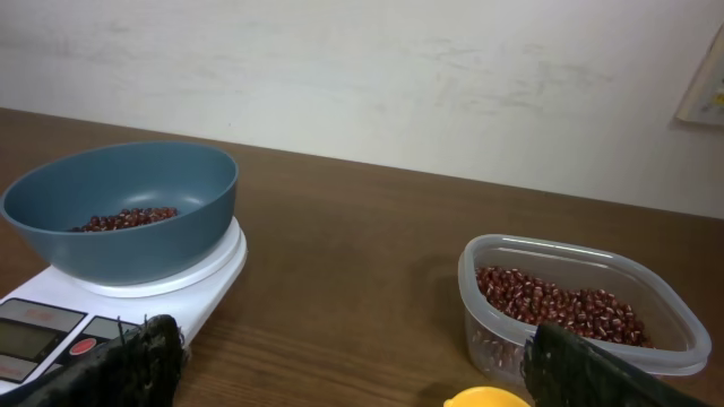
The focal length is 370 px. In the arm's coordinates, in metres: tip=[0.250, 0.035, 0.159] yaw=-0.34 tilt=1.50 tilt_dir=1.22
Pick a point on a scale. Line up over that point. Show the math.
Scale: at (61, 311)
Spot straight below the gripper: below the image
Gap right in the image ~ -0.218 m
Gap up in the image ~ 0.137 m
Image right, in the arm's axes = (cos(yaw), sin(yaw)) = (cos(-0.34), sin(-0.34)) = (0.943, -0.333)
Image up, in the arm's axes = (-sin(yaw), cos(yaw)) = (0.333, 0.943)
Move = gap right * image right + gap up * image up = -0.218 * (0.943, -0.333) + 0.137 * (0.333, 0.943) = (-0.160, 0.202) m
Goal = tip + move = (0.250, 0.035) + (-0.160, 0.202) = (0.090, 0.237) m
Length of the move = sqrt((-0.160)**2 + 0.202**2) = 0.258 m
Already lined up (within 0.02 m)? 0.258 >= 0.02, so no
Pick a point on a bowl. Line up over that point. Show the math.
Bowl: at (106, 180)
Spot straight below the gripper: below the image
Gap right in the image ~ -0.242 m
Gap up in the image ~ 0.255 m
Image right, in the arm's axes = (cos(yaw), sin(yaw)) = (cos(-0.34), sin(-0.34)) = (0.943, -0.333)
Image up, in the arm's axes = (-sin(yaw), cos(yaw)) = (0.333, 0.943)
Move = gap right * image right + gap up * image up = -0.242 * (0.943, -0.333) + 0.255 * (0.333, 0.943) = (-0.143, 0.321) m
Goal = tip + move = (0.250, 0.035) + (-0.143, 0.321) = (0.107, 0.356) m
Length of the move = sqrt((-0.143)**2 + 0.321**2) = 0.351 m
Already lined up (within 0.02 m)? 0.351 >= 0.02, so no
